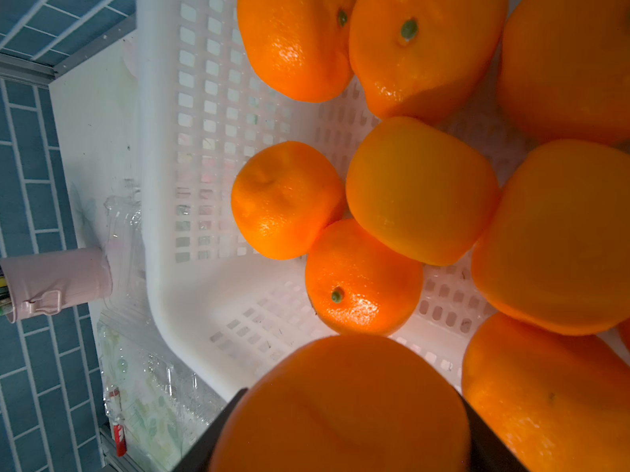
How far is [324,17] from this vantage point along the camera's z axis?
0.471 feet

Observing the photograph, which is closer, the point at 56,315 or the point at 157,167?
the point at 157,167

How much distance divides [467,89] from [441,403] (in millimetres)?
129

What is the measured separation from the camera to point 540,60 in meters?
0.099

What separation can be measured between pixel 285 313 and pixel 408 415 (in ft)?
0.528

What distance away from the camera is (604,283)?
83mm

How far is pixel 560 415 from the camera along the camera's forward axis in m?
0.092

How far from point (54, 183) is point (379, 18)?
730 millimetres

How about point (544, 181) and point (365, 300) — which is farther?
point (365, 300)

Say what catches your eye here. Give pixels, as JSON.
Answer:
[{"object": "orange", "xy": [341, 406]}]

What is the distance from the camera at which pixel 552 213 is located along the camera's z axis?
0.091m

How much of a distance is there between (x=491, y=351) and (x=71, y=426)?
0.888 metres

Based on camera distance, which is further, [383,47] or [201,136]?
[201,136]

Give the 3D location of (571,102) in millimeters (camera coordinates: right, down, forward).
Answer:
(98, -47, 94)

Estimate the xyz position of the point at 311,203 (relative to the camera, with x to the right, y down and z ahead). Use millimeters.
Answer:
(-1, -18, 165)

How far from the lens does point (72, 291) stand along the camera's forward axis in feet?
1.559

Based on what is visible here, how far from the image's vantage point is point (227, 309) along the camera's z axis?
20.5 centimetres

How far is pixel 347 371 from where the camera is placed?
2.77 inches
